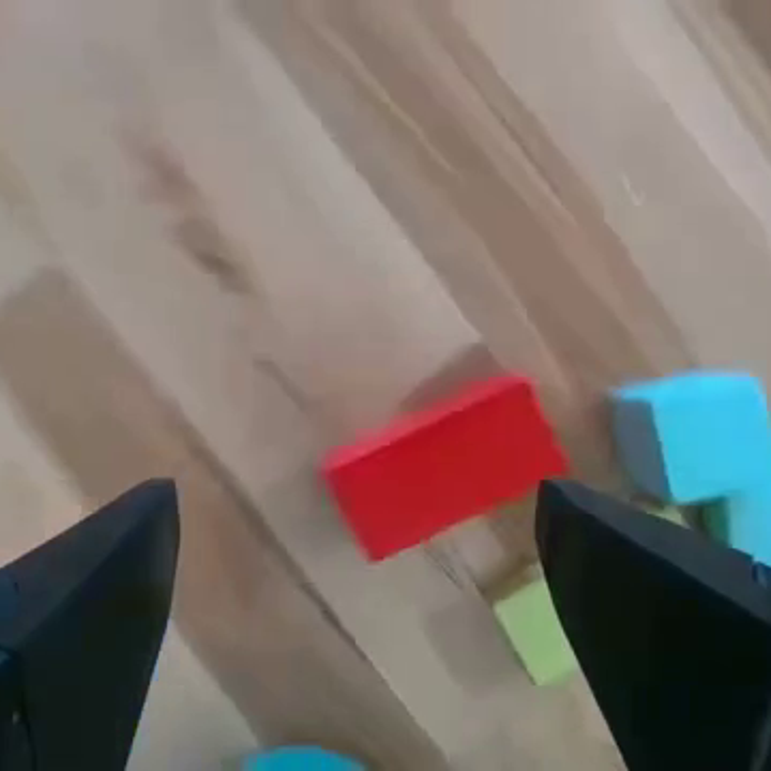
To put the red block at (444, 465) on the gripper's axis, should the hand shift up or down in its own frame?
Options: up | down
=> down
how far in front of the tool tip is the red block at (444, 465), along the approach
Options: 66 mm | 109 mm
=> 66 mm
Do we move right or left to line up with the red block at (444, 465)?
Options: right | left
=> right
